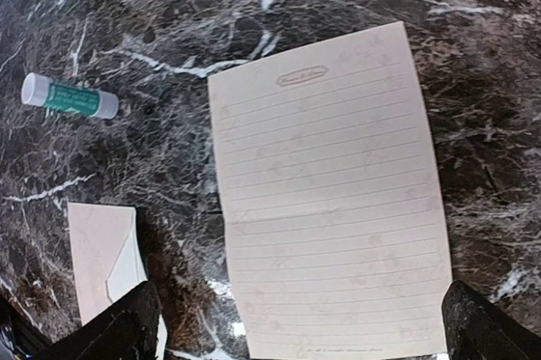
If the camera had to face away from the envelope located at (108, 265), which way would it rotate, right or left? Right
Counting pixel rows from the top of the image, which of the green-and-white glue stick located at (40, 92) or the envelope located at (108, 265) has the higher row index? The envelope
